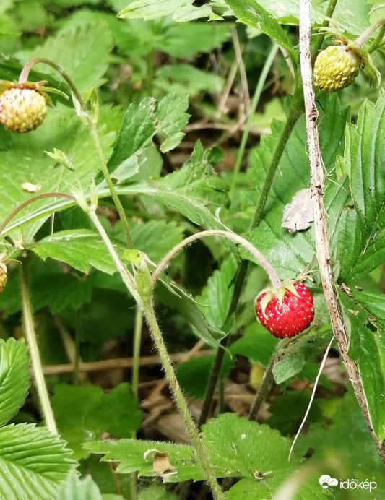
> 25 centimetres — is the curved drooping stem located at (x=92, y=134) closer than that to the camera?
yes
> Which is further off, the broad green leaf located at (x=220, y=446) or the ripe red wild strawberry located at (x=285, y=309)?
the broad green leaf
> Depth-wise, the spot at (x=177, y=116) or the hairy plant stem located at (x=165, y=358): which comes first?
the hairy plant stem located at (x=165, y=358)
